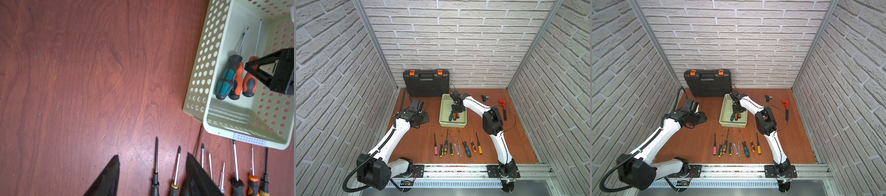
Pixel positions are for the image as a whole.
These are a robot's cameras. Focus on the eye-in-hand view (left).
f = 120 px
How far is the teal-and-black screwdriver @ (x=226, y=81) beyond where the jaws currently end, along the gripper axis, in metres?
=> roughly 0.178 m
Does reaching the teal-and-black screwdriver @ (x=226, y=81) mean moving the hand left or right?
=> right
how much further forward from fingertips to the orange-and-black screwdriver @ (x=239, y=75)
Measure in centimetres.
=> roughly 20.0 cm
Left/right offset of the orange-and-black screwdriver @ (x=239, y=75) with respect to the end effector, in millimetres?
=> 193 mm to the right
